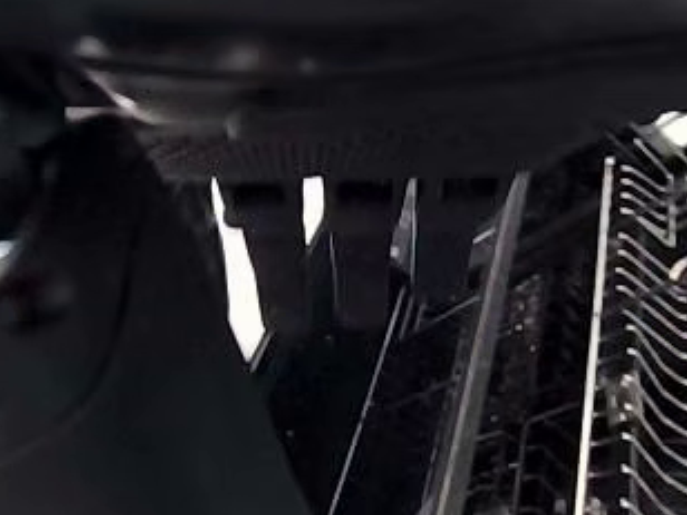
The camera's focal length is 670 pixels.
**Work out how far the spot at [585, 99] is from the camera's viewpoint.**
6.5 cm

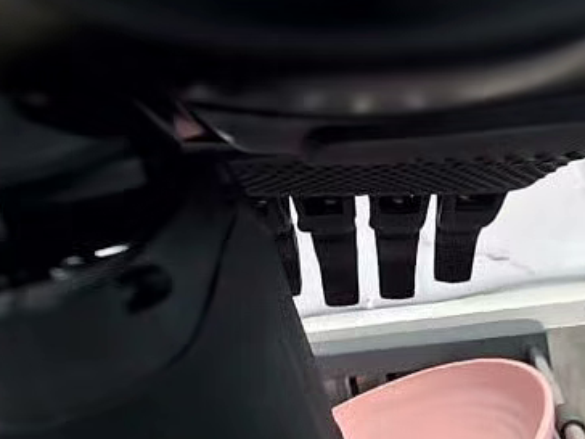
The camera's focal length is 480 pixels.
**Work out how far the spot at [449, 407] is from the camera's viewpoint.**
25.1 cm

